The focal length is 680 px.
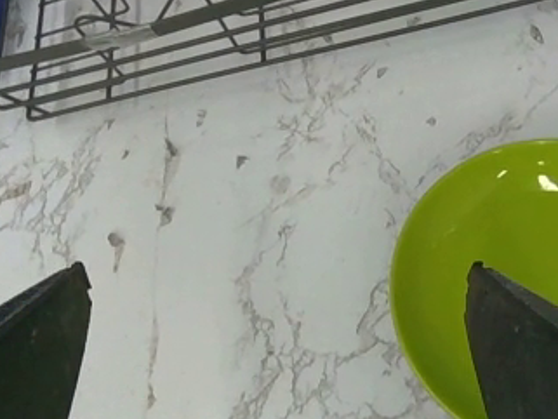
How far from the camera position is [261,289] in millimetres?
391

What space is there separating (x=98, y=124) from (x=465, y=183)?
259mm

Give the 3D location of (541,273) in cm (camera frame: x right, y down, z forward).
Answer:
(13.0, 3.2, 33.5)

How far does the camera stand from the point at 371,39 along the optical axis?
42.4cm

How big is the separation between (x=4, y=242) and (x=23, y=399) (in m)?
0.376

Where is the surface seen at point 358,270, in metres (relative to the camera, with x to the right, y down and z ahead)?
(0.044, 0.033, 0.377)

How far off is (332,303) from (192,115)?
0.530 feet

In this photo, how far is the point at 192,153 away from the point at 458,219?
0.586 ft

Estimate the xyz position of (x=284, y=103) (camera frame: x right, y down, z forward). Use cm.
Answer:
(0.3, -6.8, 43.1)

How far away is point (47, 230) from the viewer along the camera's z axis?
45.3cm

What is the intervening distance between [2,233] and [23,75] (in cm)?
12.8

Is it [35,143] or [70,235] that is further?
[35,143]

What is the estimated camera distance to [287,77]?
17.21 inches

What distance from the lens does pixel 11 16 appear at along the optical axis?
53.9 cm

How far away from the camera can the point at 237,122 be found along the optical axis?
0.437 metres

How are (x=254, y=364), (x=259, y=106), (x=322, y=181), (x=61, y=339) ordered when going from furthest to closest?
(x=259, y=106) → (x=322, y=181) → (x=254, y=364) → (x=61, y=339)

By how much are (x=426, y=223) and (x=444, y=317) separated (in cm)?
4.7

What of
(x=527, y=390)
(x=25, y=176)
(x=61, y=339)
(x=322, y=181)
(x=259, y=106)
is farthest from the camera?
(x=25, y=176)

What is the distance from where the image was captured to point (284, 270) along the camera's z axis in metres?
0.390

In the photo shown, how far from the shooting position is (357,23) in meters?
0.432

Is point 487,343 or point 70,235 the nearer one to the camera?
point 487,343

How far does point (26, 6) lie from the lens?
0.538m

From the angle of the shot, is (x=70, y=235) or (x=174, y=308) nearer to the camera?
(x=174, y=308)
